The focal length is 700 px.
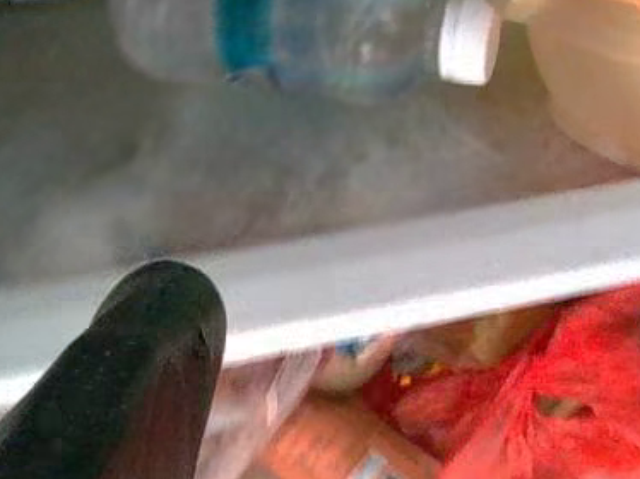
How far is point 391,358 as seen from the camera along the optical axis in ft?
1.147

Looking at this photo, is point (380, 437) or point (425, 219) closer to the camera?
point (425, 219)

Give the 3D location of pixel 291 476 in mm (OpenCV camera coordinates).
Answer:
(-13, 110, 321)

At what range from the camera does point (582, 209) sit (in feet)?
0.626

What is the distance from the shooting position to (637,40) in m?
0.173

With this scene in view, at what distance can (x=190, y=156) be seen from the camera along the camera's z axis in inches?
9.28

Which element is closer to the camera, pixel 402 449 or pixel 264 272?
pixel 264 272

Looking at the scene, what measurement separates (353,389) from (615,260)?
0.609 feet

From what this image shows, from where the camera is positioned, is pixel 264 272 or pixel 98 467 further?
pixel 264 272

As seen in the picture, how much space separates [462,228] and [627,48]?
0.210ft

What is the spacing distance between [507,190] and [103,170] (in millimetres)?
131

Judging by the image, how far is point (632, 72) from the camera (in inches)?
7.13

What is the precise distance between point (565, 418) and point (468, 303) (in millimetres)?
159

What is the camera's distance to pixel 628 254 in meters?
0.179

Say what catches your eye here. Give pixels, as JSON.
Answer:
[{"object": "glass shelf", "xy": [408, 264]}, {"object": "clear water bottle", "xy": [288, 14]}]

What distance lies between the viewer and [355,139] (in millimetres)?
230

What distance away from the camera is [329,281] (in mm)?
184

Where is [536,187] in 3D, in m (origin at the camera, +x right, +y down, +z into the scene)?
(0.064, -0.016, 0.201)
